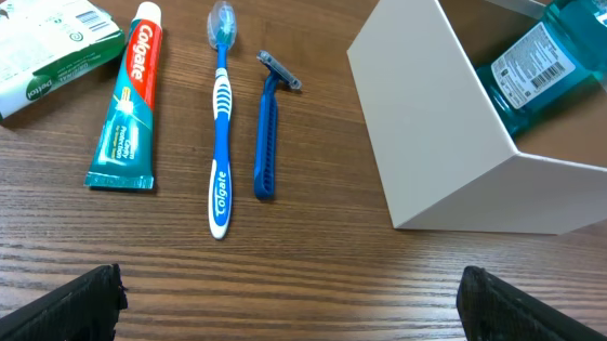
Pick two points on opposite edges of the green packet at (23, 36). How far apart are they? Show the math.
Real span ≈ 5.6 cm
Endpoints: (4, 1), (52, 89)
Span in pixels = √((52 − 4)² + (89 − 1)²) = 100 px
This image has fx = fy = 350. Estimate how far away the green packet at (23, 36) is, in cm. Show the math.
Distance = focal length × real span ÷ span in pixels = 350 × 5.6 ÷ 100 = 19.6 cm
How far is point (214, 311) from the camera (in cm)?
18.0
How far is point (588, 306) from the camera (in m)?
0.28
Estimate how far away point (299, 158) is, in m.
0.25
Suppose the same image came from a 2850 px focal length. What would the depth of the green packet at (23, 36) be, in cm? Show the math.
Distance = focal length × real span ÷ span in pixels = 2850 × 5.6 ÷ 100 = 159.6 cm
